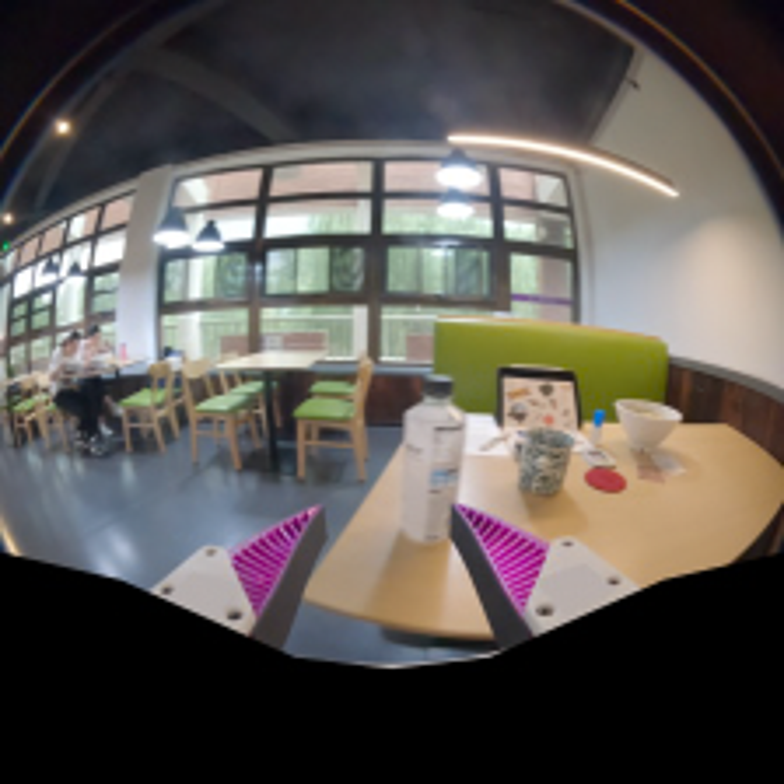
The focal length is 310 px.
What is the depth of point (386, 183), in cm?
285.2
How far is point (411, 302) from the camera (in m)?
3.128
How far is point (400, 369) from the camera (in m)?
3.103
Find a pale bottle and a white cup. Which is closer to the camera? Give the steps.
Pale bottle: pixel (432, 467), depth ≈ 32.4 cm
White cup: pixel (645, 432), depth ≈ 50.0 cm
Compare the depths: 32.4 < 50.0
Closer: pale bottle
